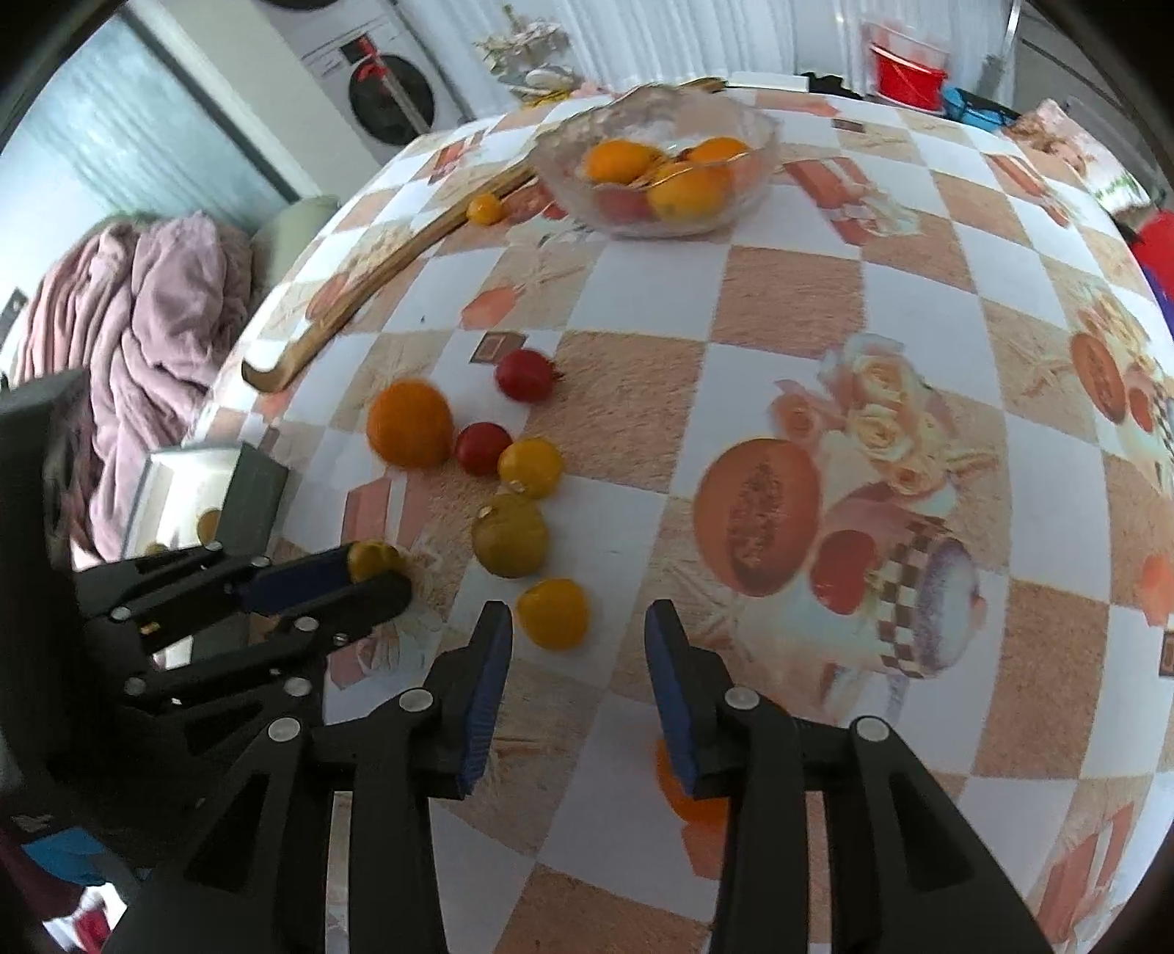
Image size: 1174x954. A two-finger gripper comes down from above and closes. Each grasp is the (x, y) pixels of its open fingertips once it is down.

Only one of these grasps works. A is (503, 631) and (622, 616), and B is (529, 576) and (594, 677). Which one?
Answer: A

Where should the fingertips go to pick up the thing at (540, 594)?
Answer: [[527, 699], [606, 536]]

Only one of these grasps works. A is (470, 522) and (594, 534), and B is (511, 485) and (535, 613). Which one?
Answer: A

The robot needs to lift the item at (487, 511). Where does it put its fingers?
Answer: [[485, 604], [560, 487]]

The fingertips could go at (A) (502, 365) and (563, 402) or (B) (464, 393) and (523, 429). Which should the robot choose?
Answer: A

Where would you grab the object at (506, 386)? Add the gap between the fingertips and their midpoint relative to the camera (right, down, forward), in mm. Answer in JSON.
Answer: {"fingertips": [[512, 421], [542, 345]], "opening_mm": 39, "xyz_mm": [-20, -49, 181]}

